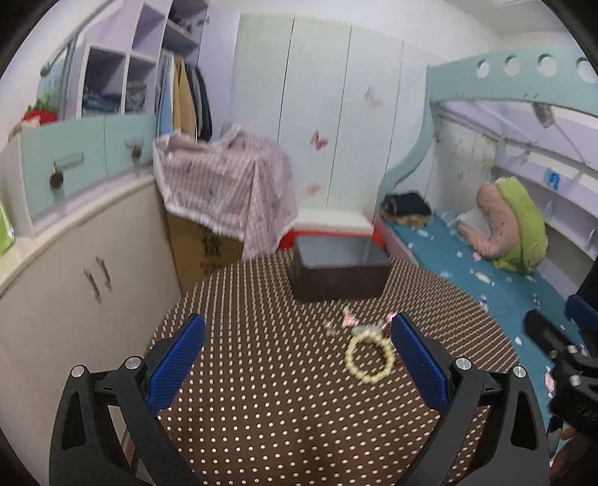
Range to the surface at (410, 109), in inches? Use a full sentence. Relative to the camera, the surface at (410, 109) sits at a depth of 52 in.
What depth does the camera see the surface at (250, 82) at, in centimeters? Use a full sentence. From where the picture was taken, the surface at (250, 82) is about 124 cm away.
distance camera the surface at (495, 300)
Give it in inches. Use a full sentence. The surface at (495, 300) sits 31 in from the camera.
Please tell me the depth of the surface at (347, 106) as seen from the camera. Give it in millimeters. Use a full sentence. In camera coordinates, the surface at (347, 106) has a depth of 1347 mm.
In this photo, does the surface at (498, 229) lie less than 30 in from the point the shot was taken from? No
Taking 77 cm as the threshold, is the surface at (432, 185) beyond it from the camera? Yes
